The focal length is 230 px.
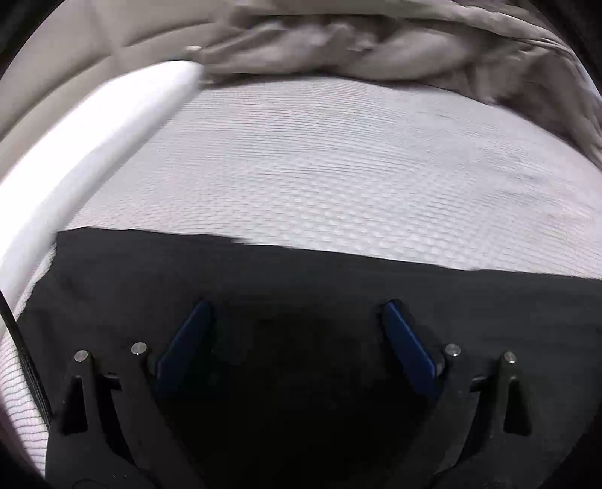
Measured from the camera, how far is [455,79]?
11.56 inches

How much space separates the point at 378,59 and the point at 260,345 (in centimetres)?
46.1

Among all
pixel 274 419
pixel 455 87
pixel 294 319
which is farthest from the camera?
pixel 455 87

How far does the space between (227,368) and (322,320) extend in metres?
0.06

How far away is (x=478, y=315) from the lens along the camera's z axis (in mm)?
111

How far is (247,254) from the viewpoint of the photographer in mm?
152

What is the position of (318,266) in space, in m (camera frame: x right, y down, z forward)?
(0.014, 0.015, 0.144)

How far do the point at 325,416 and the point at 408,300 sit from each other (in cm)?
8.0

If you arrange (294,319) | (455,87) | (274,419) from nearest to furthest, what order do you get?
(274,419) < (294,319) < (455,87)

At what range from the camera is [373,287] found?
0.13 meters

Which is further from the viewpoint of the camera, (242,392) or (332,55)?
(332,55)

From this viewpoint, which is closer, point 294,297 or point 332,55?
point 294,297

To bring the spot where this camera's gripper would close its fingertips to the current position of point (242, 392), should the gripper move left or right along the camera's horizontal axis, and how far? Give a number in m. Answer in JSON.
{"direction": "left", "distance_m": 0.027}

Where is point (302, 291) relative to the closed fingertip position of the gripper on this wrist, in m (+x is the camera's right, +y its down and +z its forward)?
(0.004, -0.006, 0.004)

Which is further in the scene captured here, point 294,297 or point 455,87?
point 455,87

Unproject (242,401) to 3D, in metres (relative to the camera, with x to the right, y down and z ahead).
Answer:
(-0.027, 0.080, 0.095)

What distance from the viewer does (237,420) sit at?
88 millimetres

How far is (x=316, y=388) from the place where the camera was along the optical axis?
0.328ft

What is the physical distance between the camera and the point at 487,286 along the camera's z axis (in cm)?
12.1

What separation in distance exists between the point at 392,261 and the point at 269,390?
105 millimetres

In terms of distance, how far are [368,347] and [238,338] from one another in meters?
0.07

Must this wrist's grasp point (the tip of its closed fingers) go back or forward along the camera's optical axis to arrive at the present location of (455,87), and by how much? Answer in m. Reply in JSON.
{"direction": "forward", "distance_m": 0.176}

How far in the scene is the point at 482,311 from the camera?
0.11 metres

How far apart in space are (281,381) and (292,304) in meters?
0.04

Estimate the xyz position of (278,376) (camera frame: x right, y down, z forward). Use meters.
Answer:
(-0.009, 0.068, 0.104)

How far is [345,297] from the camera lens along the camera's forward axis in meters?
0.13

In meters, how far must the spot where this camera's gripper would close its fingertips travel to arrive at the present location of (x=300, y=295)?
0.006
